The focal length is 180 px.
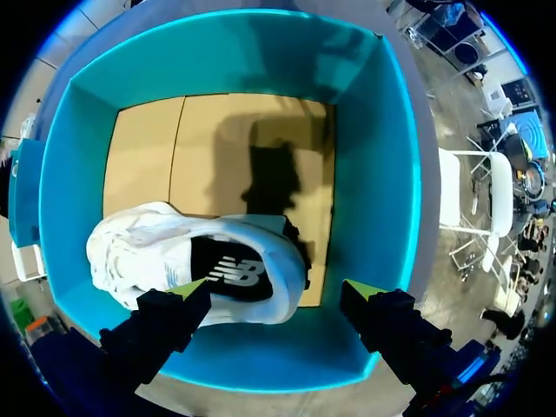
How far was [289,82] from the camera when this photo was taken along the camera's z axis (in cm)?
18.3

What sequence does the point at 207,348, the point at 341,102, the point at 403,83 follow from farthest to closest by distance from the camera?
the point at 341,102, the point at 207,348, the point at 403,83

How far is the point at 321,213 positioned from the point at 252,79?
7.44 inches

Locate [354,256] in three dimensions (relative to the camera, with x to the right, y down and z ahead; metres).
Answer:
(0.074, 0.041, 0.159)

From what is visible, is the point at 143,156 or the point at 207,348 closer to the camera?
the point at 207,348

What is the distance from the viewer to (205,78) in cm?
17.1

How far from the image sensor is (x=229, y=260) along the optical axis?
17.6 cm

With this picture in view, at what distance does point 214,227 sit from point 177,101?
0.701 ft

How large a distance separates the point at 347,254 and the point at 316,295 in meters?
0.09

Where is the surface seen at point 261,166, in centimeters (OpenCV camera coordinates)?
(-1.9, -5.6, 21.6)

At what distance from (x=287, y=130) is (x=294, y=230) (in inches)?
4.95

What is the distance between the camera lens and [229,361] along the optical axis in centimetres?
11.3

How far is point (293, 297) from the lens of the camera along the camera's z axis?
0.11 metres

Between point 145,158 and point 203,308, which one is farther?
point 145,158

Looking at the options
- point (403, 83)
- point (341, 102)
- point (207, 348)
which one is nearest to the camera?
point (403, 83)

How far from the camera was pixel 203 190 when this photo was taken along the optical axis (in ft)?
0.70

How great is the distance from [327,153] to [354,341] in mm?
215

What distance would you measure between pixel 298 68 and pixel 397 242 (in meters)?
0.19

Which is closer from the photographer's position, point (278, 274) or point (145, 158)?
point (278, 274)

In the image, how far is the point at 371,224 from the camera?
0.14 meters

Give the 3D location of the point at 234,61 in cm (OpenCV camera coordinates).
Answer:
(-4.5, -16.3, 14.4)

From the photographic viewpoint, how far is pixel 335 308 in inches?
7.11

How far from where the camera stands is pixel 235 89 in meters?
0.20
